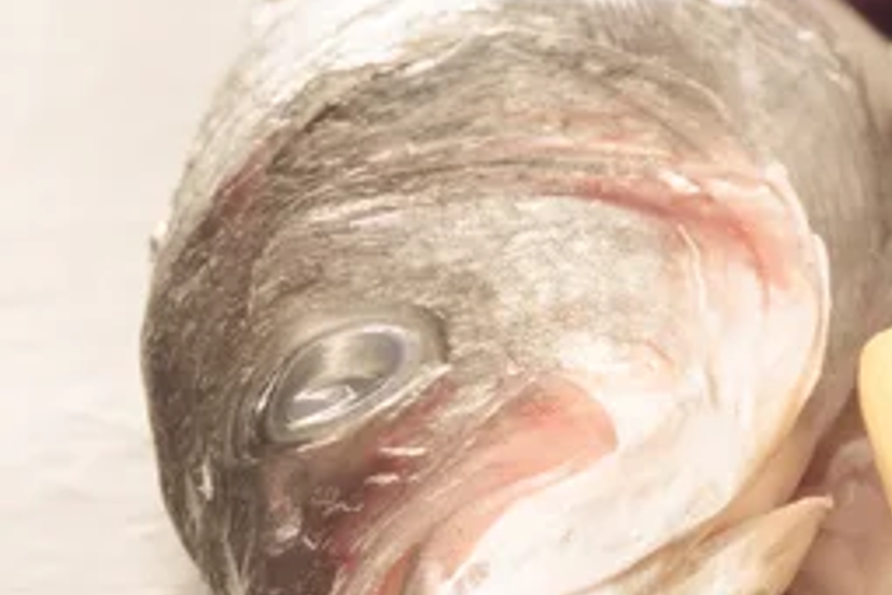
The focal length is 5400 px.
the fish fin seen at [858, 537] z distance from camera: 506 mm
depth at the fish head seen at [522, 477]: 451 mm
pixel [638, 92] distance from lens: 488 mm
d(the fish head seen at [522, 477], the fish fin seen at [858, 537]): 62 mm
